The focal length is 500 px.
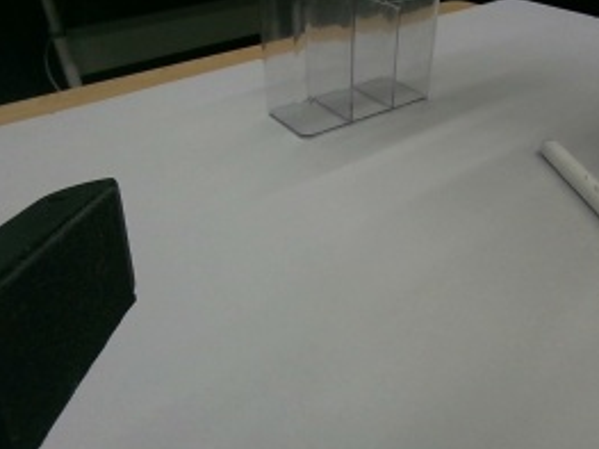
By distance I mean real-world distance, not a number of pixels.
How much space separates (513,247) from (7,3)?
5.724 ft

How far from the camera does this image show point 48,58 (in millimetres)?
1644

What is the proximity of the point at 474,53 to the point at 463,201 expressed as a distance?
0.274 meters

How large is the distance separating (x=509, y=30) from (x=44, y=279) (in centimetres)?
61.3

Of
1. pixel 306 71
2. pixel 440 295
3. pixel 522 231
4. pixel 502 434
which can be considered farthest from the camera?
pixel 306 71

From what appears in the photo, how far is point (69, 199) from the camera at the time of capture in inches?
3.18

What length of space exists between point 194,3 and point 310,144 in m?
1.784

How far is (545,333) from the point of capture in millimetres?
214

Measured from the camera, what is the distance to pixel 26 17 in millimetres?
1559

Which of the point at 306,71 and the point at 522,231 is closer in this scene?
the point at 522,231

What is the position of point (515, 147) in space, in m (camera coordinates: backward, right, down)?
(-0.347, 0.157, -0.056)

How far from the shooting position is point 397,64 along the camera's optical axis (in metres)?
0.381

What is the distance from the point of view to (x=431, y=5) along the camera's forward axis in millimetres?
366

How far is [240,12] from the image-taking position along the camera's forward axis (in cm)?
185.7

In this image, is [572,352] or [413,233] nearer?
[572,352]

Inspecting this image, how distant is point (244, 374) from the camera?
8.32 inches

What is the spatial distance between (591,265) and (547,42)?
372 millimetres

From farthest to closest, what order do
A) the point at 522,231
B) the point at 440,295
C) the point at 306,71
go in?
the point at 306,71 → the point at 522,231 → the point at 440,295

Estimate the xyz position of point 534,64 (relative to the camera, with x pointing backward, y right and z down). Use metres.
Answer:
(-0.471, 0.232, -0.158)

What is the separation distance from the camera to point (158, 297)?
0.252 meters

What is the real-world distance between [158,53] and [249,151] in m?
1.609

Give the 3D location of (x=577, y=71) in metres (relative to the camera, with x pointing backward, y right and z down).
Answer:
(-0.452, 0.266, -0.146)

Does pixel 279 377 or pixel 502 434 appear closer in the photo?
pixel 502 434
